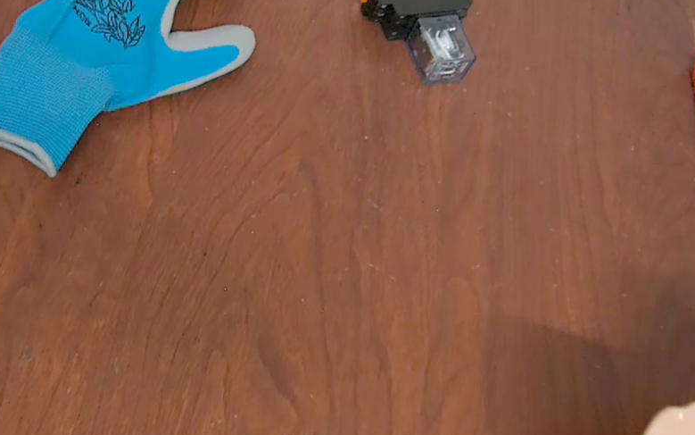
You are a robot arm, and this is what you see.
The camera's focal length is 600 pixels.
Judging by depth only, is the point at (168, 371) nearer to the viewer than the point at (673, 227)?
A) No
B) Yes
B)
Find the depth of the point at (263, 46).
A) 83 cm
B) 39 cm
B)
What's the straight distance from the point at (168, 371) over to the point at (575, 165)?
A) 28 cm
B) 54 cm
A)
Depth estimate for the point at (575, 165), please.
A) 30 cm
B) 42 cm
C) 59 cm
B)
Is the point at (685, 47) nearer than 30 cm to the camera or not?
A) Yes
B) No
B)
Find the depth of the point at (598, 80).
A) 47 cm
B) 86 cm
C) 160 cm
A)
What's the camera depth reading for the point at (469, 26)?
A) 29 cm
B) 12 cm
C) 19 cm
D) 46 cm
D)
